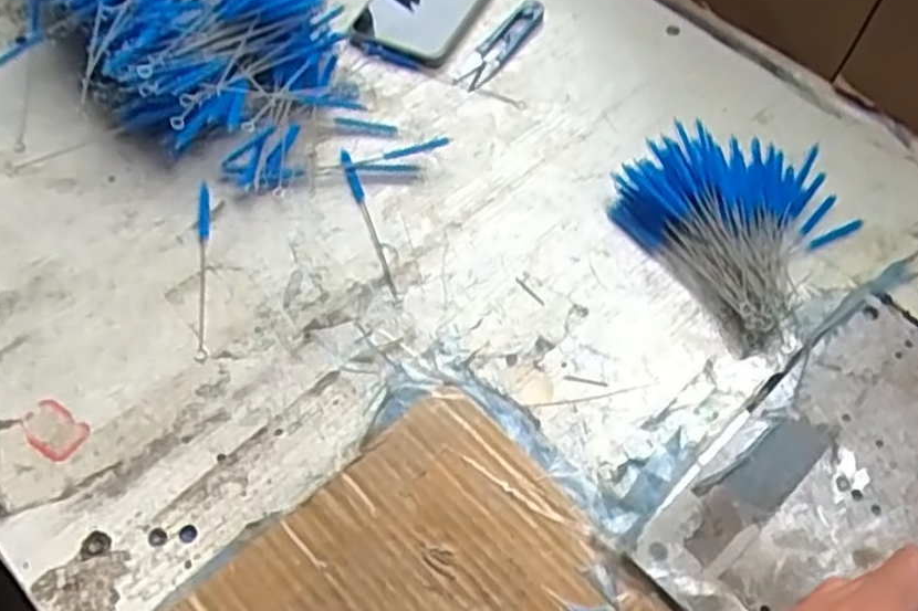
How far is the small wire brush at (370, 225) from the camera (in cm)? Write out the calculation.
Edge pixels: (342, 149), (396, 301)
Actual size across the line of sight ~ 10.1 cm
Size in pixels = sqrt((396 - 342)**2 + (301 - 149)**2) = 161 px
Focal length ~ 820 px
Distance = focal length * actual size / size in pixels = 820 * 10.1 / 161 = 51.4 cm
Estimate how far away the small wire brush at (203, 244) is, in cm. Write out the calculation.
Edge pixels: (203, 182), (203, 360)
Actual size across the line of sight ~ 10.6 cm
Size in pixels = 360 - 182 = 178 px
Distance = focal length * actual size / size in pixels = 820 * 10.6 / 178 = 48.8 cm
